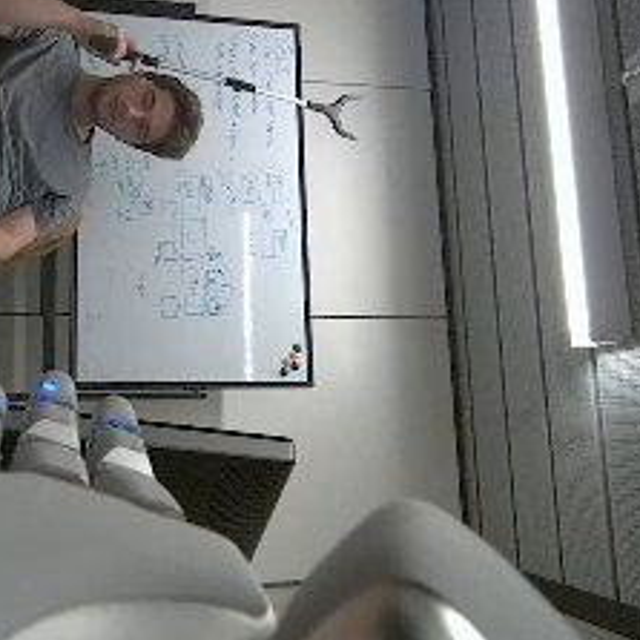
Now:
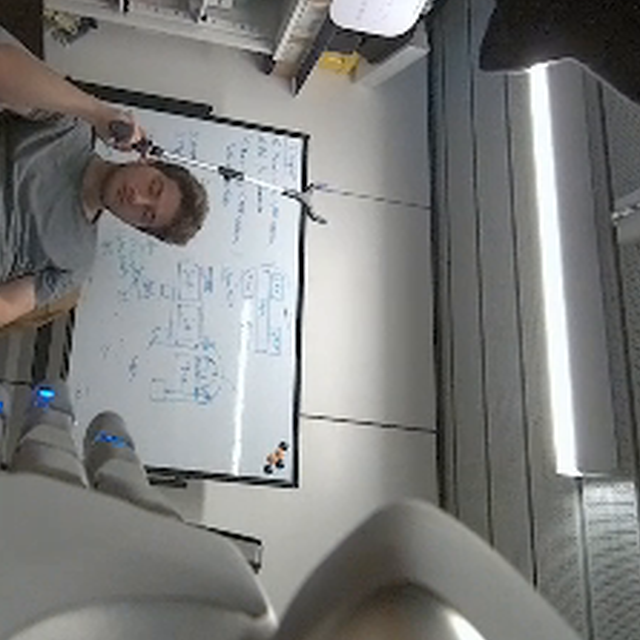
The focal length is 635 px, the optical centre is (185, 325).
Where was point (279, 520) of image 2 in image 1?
[298, 420]
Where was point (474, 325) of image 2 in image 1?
[481, 207]
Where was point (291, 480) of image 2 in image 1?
[306, 380]
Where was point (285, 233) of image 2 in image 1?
[282, 133]
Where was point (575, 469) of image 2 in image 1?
[589, 341]
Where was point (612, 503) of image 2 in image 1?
[627, 369]
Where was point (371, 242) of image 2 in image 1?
[371, 133]
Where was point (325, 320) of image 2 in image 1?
[329, 218]
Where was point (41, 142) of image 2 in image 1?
[25, 61]
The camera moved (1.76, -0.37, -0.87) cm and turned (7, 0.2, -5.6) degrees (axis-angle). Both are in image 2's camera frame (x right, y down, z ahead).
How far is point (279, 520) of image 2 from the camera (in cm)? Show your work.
Match in image 1: (298, 420)
Lens distortion: small, but non-square pixels can throw off triangulation
Depth ~ 210.1 cm
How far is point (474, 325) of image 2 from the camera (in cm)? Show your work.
Match in image 1: (481, 207)
Lens distortion: small, but non-square pixels can throw off triangulation
Depth ~ 215.9 cm
